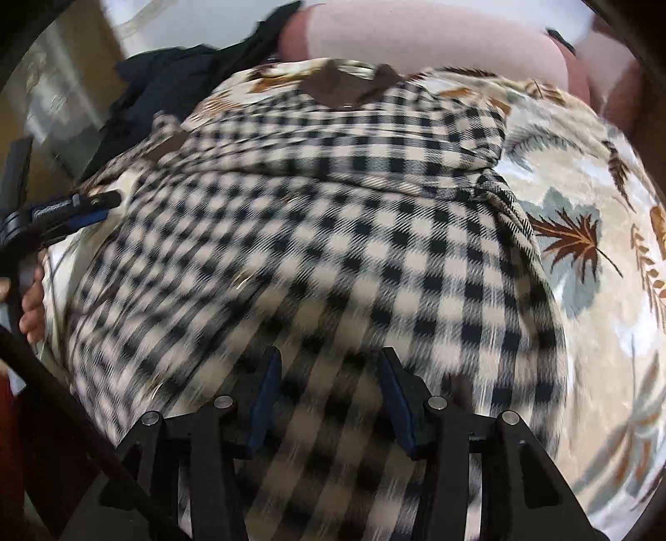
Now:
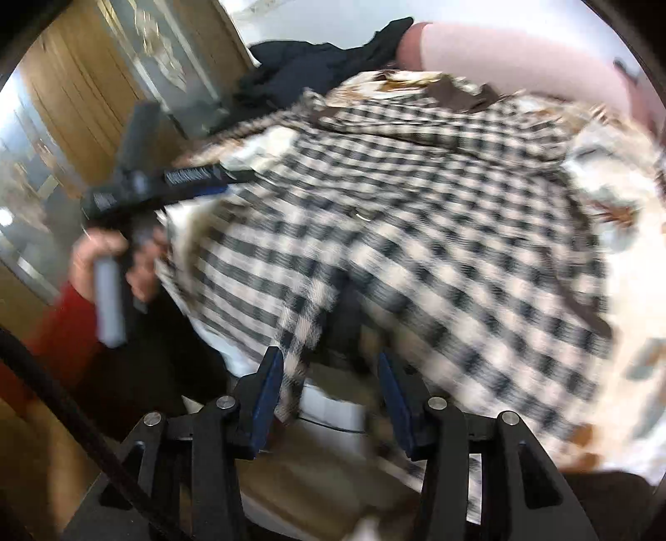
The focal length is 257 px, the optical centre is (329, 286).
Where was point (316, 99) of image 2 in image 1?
[166, 125]
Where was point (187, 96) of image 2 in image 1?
[69, 127]
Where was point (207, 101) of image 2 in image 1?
[94, 128]
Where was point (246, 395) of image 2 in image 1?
on the gripper
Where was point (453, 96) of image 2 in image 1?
[335, 88]
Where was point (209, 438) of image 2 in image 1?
on the gripper
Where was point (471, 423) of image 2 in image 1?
on the gripper
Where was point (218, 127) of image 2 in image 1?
[92, 166]
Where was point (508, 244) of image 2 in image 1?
hidden
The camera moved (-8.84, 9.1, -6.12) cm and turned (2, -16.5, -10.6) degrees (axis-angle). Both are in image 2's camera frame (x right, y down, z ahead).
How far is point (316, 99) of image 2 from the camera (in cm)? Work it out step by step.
Same point in image 1: (166, 125)
Lens distortion: too large to triangulate
Depth: about 40.4 cm
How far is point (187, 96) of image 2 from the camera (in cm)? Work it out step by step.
Same point in image 1: (69, 127)
Lens distortion: too large to triangulate
Depth: about 79.8 cm
